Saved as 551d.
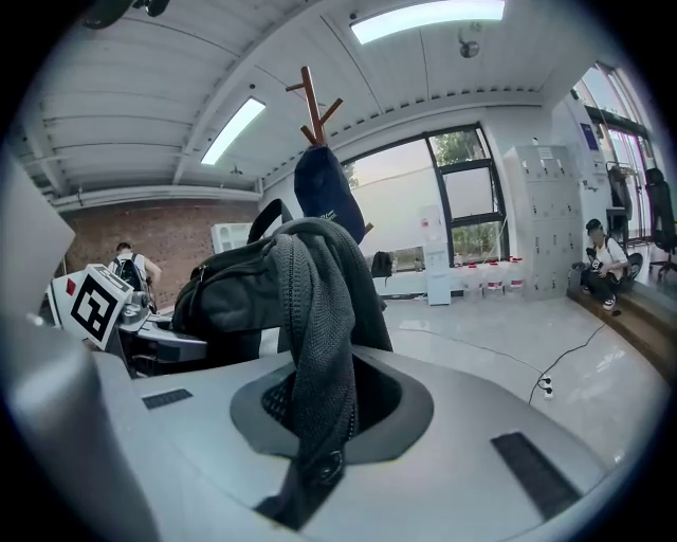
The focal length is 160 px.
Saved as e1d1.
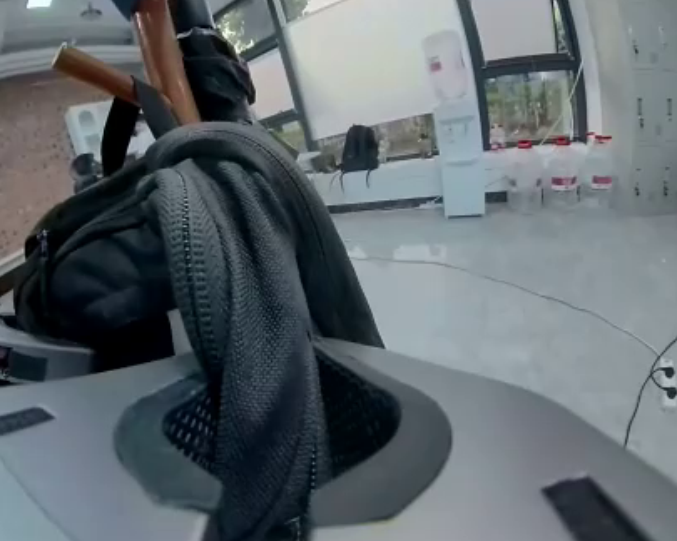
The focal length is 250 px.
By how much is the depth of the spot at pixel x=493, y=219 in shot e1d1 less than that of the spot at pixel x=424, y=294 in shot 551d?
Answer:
1.7ft.
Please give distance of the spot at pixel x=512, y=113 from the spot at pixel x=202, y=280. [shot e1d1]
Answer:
8.4ft.
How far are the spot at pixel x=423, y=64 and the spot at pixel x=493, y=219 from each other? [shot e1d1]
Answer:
4.5ft.
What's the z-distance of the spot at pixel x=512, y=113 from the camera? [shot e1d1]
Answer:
5.5ft.
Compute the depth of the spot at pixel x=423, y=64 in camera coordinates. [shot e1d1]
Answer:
5.5ft.
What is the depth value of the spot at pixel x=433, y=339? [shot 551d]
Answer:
4.3ft.
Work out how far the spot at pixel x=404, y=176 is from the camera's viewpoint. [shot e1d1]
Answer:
6.6ft.
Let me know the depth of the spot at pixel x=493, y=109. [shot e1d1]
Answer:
5.6ft.
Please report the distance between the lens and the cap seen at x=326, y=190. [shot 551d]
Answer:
1.1ft.
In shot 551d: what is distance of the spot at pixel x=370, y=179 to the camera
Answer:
8.2ft.
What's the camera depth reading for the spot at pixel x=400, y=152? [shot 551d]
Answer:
7.2ft.
